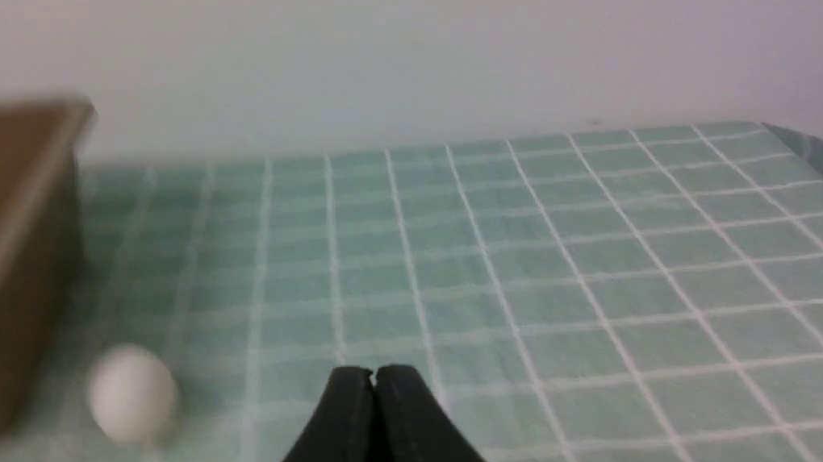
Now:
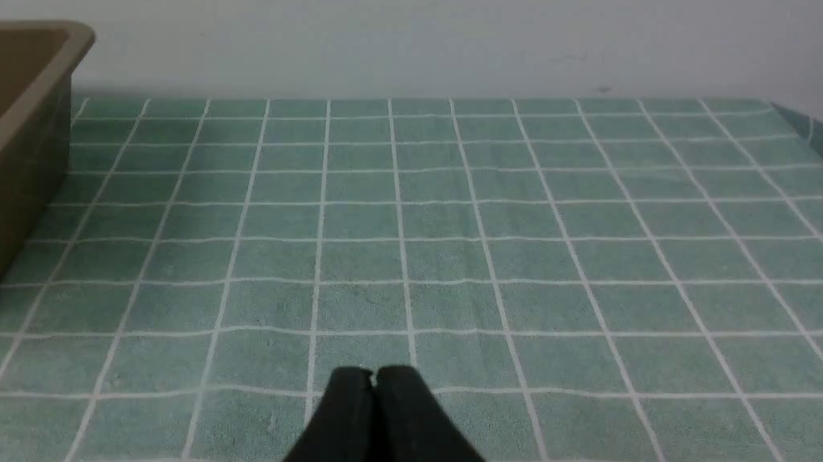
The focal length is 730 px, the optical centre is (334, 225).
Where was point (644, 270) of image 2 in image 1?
[662, 303]
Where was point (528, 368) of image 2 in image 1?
[562, 419]
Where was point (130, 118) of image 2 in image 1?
[133, 193]
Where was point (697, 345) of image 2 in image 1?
[729, 378]
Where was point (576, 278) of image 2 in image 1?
[596, 319]
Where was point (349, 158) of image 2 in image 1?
[355, 216]
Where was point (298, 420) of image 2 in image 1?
out of view
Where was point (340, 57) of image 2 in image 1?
[335, 116]
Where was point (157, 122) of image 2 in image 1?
[163, 198]
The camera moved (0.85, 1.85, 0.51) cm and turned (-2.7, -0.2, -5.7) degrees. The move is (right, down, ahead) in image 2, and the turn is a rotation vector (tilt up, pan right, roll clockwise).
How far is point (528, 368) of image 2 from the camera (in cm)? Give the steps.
Same point in image 1: (562, 419)
Lens distortion: small
Corrected for the turn = (562, 419) rotated by (2.7, 0.2, 5.7) degrees = (544, 404)
Shift in y = 404 - 368 = 36 px
Pixels from centre = 404 - 225 = 179 px
Depth = (focal length * move down - pixels from centre * move ahead) / shift = (730 * 1.85 - 179 * 0.51) / 36 = (1350.5 - 91.29) / 36 = 1259.21 / 36 = 35.0 cm
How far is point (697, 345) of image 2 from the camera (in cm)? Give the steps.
Same point in image 1: (729, 378)
Lens distortion: small
Corrected for the turn = (729, 378) rotated by (2.7, 0.2, 5.7) degrees = (713, 381)
Shift in y = 381 - 345 = 36 px
Pixels from centre = 381 - 225 = 156 px
Depth = (focal length * move down - pixels from centre * move ahead) / shift = (730 * 1.85 - 156 * 0.51) / 36 = (1350.5 - 79.56) / 36 = 1270.94 / 36 = 35.3 cm
